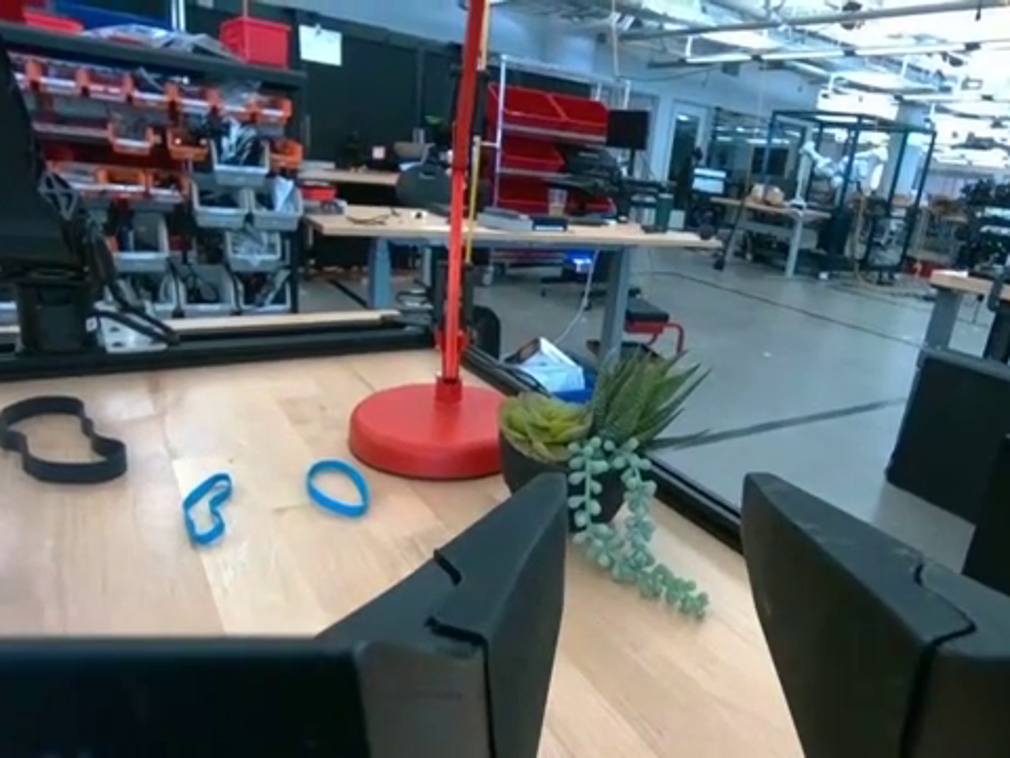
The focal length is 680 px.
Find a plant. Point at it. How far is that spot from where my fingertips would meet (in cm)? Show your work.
Where the fingertips would meet: pixel (652, 498), depth ≈ 10.9 cm
Plant: pixel (543, 422), depth ≈ 44.5 cm
Ahead = object depth - fingertip depth = 44.5 - 10.9 = 33.6 cm
Right of the fingertips ≈ -3.8 cm
Down from the fingertips ≈ 0.8 cm
Straight-line distance = sqrt(ahead^2 + right^2 + down^2) = sqrt(33.6^2 + (-3.8)^2 + 0.8^2) = 33.8 cm
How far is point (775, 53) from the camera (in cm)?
516.2
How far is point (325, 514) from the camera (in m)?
0.45
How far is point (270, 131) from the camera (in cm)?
208.6
